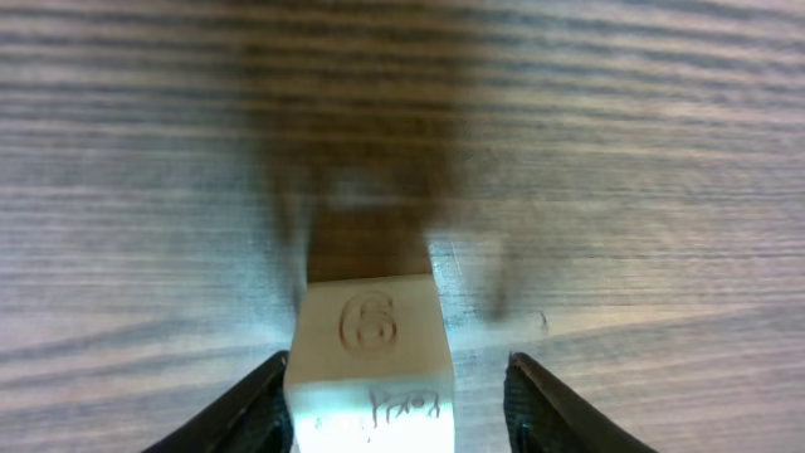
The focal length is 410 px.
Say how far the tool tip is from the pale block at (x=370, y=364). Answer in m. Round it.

About 0.02m

